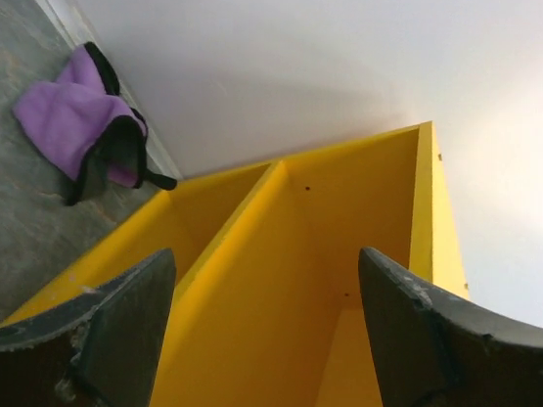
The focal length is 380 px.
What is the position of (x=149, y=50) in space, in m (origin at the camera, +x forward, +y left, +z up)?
(0.435, 0.140, 0.175)

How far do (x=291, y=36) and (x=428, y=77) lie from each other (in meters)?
0.143

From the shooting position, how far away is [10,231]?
33.9 centimetres

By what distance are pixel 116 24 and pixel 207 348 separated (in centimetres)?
37.8

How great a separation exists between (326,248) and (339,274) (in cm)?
3.7

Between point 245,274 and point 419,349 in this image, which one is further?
point 245,274

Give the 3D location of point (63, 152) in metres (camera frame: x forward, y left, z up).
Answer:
(0.361, 0.199, 0.049)

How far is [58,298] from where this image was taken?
12.37 inches

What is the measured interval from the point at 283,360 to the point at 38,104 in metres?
0.319

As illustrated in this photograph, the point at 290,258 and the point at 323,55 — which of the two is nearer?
the point at 290,258

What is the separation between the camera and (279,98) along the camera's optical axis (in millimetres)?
432

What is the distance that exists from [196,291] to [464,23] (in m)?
0.326

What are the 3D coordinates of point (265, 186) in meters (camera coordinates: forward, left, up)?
(0.339, 0.005, 0.015)

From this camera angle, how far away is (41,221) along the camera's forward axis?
366mm

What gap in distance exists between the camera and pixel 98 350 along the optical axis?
0.082 metres

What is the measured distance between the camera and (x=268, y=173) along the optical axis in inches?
14.30

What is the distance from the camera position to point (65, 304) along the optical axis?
91 mm

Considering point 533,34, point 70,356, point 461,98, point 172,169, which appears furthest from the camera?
point 172,169

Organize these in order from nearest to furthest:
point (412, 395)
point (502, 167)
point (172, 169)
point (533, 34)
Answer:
point (412, 395)
point (533, 34)
point (502, 167)
point (172, 169)

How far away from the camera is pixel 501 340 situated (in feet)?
0.199

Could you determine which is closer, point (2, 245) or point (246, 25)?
point (2, 245)

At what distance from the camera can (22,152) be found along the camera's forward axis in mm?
362

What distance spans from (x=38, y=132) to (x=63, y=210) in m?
0.081
